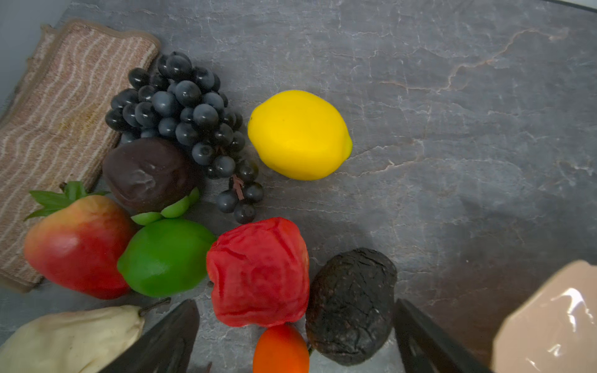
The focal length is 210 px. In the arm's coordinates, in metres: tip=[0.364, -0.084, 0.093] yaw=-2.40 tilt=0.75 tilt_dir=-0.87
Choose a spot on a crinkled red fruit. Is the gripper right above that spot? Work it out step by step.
Crinkled red fruit: at (258, 257)
Going straight down, the gripper lands at: (293, 297)
Offset right in the image ≈ -0.020 m
Offset up in the image ≈ 0.021 m
Image right, in the arm's axes = (cos(yaw), sin(yaw)) = (cos(-2.40), sin(-2.40)) = (-0.737, -0.675)
Image up, in the arm's axes = (-sin(yaw), cos(yaw)) = (0.675, -0.737)
Move = offset right × image right + offset up × image up = -0.020 × (-0.737, -0.675) + 0.021 × (0.675, -0.737) = (0.029, -0.002) m
New position = tip + move = (0.364, -0.084) + (0.029, -0.002) = (0.393, -0.086) m
Length of the move = √(0.029² + (-0.002)²) = 0.029 m
Lined up (within 0.02 m)? 0.029 ≥ 0.02, so no
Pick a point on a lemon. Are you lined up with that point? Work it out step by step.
Lemon: at (299, 136)
Going straight down, the gripper lands at: (293, 297)
Offset right in the image ≈ 0.006 m
Offset up in the image ≈ 0.103 m
Image right, in the arm's axes = (cos(yaw), sin(yaw)) = (cos(-2.40), sin(-2.40)) = (-0.737, -0.675)
Image up, in the arm's axes = (-sin(yaw), cos(yaw)) = (0.675, -0.737)
Move = offset right × image right + offset up × image up = 0.006 × (-0.737, -0.675) + 0.103 × (0.675, -0.737) = (0.065, -0.080) m
New position = tip + move = (0.364, -0.084) + (0.065, -0.080) = (0.429, -0.164) m
Length of the move = √(0.065² + (-0.080)²) = 0.103 m
Lined up (within 0.02 m)? 0.103 ≥ 0.02, so no
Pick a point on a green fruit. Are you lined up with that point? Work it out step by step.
Green fruit: at (160, 266)
Going straight down, the gripper lands at: (293, 297)
Offset right in the image ≈ -0.090 m
Offset up in the image ≈ 0.016 m
Image right, in the arm's axes = (cos(yaw), sin(yaw)) = (cos(-2.40), sin(-2.40)) = (-0.737, -0.675)
Image up, in the arm's axes = (-sin(yaw), cos(yaw)) = (0.675, -0.737)
Move = offset right × image right + offset up × image up = -0.090 × (-0.737, -0.675) + 0.016 × (0.675, -0.737) = (0.077, 0.049) m
New position = tip + move = (0.364, -0.084) + (0.077, 0.049) = (0.441, -0.035) m
Length of the move = √(0.077² + 0.049²) = 0.091 m
Lined up (within 0.02 m)? 0.091 ≥ 0.02, so no
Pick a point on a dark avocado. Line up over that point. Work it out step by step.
Dark avocado: at (351, 297)
Going straight down, the gripper lands at: (293, 297)
Offset right in the image ≈ 0.038 m
Offset up in the image ≈ -0.002 m
Image right, in the arm's axes = (cos(yaw), sin(yaw)) = (cos(-2.40), sin(-2.40)) = (-0.737, -0.675)
Image up, in the arm's axes = (-sin(yaw), cos(yaw)) = (0.675, -0.737)
Move = offset right × image right + offset up × image up = 0.038 × (-0.737, -0.675) + (-0.002) × (0.675, -0.737) = (-0.029, -0.024) m
New position = tip + move = (0.364, -0.084) + (-0.029, -0.024) = (0.335, -0.108) m
Length of the move = √((-0.029)² + (-0.024)²) = 0.038 m
Lined up to begin with (within 0.02 m)? 0.038 ≥ 0.02, so no
